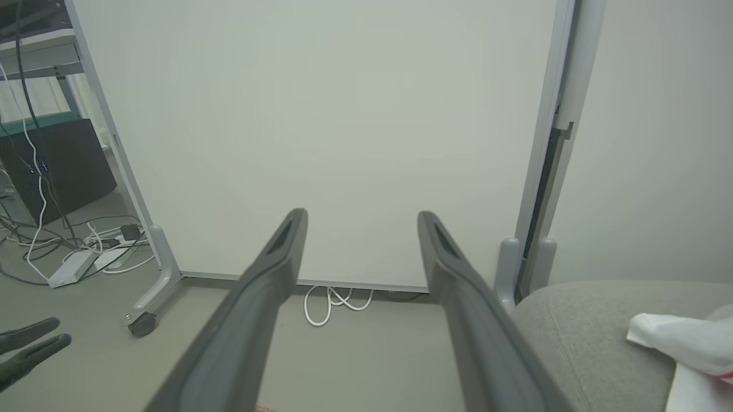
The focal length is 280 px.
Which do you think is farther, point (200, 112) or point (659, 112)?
point (200, 112)

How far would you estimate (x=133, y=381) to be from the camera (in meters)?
0.620

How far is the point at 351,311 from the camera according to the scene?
787mm

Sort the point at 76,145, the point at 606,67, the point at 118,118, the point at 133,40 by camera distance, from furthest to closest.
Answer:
the point at 76,145 > the point at 118,118 > the point at 133,40 > the point at 606,67

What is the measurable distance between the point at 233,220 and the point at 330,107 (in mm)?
402

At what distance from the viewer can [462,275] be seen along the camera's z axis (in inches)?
3.05

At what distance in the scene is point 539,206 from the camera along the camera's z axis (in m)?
0.611

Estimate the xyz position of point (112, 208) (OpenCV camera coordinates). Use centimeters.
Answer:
(-142.9, 2.5, 154.4)

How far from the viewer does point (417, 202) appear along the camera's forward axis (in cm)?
63.9

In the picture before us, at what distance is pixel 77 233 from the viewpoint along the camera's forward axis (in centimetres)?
125.6

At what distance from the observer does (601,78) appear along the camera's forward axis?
47.4 cm

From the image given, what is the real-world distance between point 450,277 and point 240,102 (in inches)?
25.15

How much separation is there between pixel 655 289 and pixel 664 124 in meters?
0.347

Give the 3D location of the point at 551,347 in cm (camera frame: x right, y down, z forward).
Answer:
(20.9, 16.0, 30.4)

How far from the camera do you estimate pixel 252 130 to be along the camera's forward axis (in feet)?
2.030

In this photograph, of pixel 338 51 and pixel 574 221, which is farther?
pixel 574 221

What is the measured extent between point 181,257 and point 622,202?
113.6 cm

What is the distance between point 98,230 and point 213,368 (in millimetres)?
1752

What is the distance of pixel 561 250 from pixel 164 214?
3.375ft

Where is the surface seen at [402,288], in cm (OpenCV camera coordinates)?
(10.5, 22.8, 75.9)

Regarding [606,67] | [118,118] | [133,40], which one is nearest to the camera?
[606,67]

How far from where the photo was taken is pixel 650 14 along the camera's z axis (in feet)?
1.363

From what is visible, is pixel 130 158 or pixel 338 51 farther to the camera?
pixel 130 158
